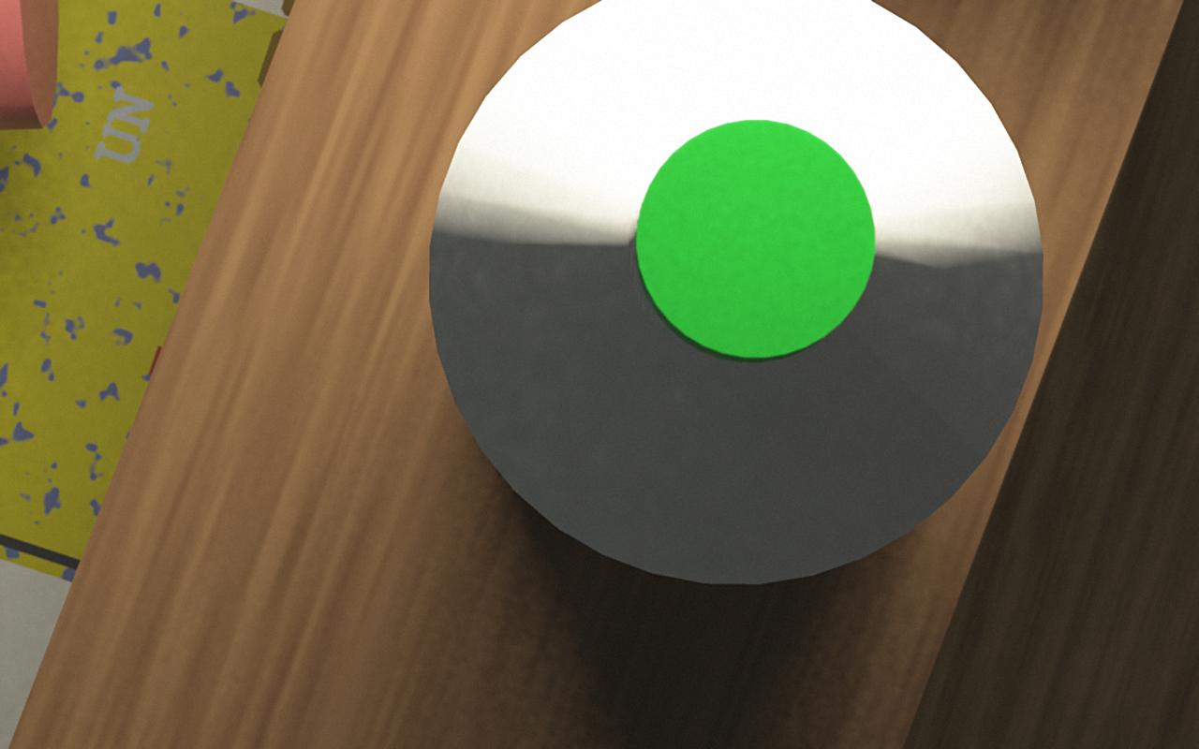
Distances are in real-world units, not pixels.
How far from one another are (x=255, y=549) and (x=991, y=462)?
0.474 feet

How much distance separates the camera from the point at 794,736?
0.861 metres

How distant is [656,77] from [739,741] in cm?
28.2

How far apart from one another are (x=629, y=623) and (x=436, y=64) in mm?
116

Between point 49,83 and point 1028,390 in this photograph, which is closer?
point 1028,390

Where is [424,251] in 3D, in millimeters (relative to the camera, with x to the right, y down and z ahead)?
(-34, -24, 865)

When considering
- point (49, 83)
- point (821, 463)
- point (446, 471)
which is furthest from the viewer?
point (49, 83)

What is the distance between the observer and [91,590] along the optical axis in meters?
0.862

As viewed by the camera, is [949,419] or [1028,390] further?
[1028,390]

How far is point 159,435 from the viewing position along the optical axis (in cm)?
86.4

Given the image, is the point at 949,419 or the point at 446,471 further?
the point at 446,471

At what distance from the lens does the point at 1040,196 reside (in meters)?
0.866

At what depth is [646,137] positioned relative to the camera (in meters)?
0.589

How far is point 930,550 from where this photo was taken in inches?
33.97

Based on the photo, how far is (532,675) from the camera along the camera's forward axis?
0.862 metres

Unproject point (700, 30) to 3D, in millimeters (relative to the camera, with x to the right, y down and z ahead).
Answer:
(14, -48, 614)

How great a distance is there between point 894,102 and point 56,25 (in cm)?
54.6

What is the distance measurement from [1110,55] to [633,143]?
0.295m

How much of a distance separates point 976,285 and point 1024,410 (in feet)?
0.840

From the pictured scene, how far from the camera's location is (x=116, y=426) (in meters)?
1.246

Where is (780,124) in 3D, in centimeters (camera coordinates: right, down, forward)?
(2.3, -3.1, 55.4)

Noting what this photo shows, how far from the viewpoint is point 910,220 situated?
592 mm

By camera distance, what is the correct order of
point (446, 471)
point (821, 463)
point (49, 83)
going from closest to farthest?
point (821, 463) < point (446, 471) < point (49, 83)
